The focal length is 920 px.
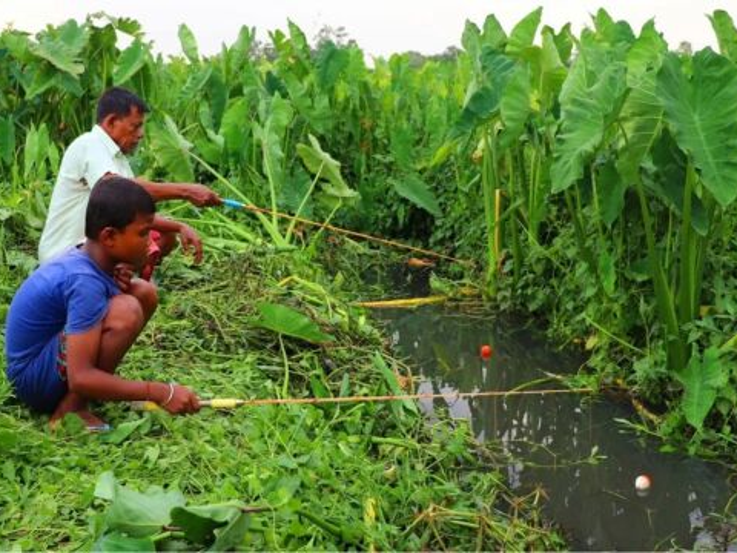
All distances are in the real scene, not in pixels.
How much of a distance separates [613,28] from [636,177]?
1811mm

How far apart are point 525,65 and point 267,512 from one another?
2729 millimetres

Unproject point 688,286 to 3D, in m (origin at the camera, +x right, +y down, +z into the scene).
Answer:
(1.26, 0.04, 3.60)

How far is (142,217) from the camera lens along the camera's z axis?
281cm

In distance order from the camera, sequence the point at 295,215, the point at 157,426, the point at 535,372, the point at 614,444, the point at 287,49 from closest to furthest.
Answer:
the point at 157,426
the point at 614,444
the point at 535,372
the point at 295,215
the point at 287,49

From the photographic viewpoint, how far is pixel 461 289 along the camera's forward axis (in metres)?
5.27

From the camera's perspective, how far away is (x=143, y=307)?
307 cm

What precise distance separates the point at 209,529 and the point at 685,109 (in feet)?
7.14

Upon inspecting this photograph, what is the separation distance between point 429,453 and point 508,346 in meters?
1.61

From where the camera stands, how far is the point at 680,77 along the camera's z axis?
3178mm

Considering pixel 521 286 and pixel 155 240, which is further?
pixel 521 286

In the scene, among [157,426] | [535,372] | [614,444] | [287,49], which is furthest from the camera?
[287,49]

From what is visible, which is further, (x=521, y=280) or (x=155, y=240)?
(x=521, y=280)

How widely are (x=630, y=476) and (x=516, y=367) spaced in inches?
46.5

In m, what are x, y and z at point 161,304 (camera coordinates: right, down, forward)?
(-0.93, 0.13, 4.18)

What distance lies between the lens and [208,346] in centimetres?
379

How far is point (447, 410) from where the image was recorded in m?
3.76

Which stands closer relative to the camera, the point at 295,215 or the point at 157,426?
the point at 157,426

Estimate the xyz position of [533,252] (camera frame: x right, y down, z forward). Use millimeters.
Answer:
(852, -123, 4744)

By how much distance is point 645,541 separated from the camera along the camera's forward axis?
9.51 ft

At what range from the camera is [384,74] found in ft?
26.4

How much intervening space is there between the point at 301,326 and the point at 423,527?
119 centimetres

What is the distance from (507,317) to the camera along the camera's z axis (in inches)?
198
